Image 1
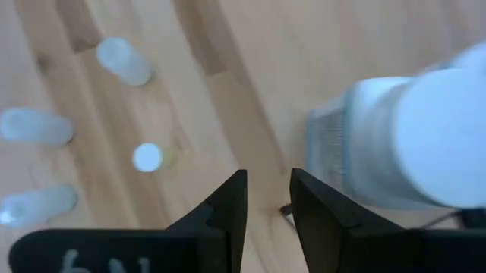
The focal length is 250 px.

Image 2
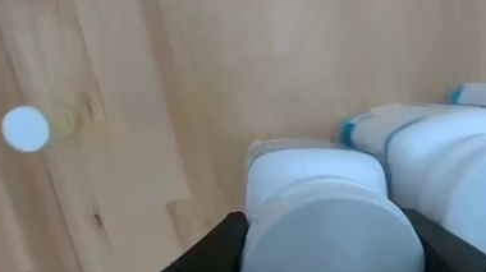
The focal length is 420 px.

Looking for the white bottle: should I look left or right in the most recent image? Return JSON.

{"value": "right"}

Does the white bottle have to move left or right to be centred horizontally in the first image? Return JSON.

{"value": "right"}

